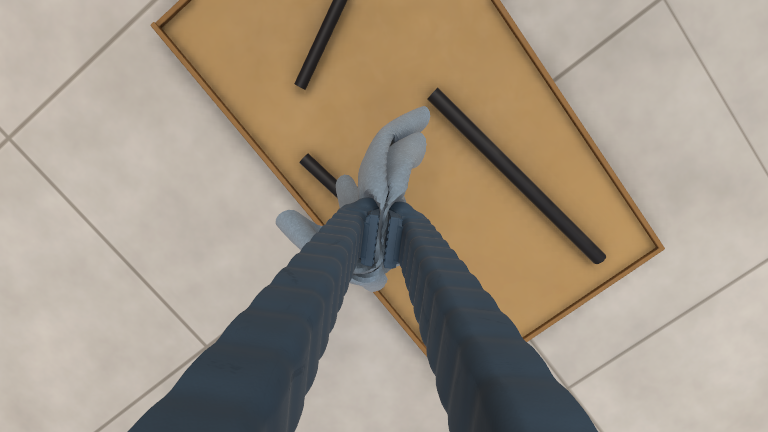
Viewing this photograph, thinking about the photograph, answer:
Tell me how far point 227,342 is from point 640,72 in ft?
2.231

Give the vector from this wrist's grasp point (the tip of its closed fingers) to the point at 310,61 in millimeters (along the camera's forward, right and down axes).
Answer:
(226, -100, -226)

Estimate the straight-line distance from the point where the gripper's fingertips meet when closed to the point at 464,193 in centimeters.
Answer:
30.9

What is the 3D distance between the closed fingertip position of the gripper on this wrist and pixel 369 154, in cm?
6.7

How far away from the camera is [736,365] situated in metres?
0.662

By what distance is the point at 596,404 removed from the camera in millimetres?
678

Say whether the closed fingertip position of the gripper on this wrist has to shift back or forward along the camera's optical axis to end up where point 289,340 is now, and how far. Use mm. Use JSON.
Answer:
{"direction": "back", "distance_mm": 202}

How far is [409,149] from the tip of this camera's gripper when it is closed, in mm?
82

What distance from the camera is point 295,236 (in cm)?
32.8

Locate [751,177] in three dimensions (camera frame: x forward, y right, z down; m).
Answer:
(0.599, 0.576, -0.060)

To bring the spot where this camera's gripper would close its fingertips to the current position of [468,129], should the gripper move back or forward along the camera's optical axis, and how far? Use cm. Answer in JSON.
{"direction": "forward", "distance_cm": 23.9}

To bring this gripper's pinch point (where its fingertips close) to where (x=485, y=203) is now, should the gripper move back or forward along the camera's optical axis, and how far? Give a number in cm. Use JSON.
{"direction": "forward", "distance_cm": 28.1}

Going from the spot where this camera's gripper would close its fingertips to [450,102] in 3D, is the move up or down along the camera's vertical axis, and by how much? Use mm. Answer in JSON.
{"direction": "up", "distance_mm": 172}

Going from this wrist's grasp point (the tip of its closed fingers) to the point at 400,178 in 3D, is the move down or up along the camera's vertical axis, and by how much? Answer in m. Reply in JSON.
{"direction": "up", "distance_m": 0.041}

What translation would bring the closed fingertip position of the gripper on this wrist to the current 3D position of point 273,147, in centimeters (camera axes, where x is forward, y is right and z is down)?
(26.7, -16.3, -11.4)

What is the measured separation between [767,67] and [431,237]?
0.676m

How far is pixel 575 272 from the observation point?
1.984 ft

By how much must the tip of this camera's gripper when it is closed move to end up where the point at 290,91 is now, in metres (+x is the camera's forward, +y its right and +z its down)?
(0.251, -0.134, -0.193)

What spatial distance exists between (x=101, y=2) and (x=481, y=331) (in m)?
0.711

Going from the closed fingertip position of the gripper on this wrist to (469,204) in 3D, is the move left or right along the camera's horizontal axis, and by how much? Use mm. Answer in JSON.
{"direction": "right", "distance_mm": 133}
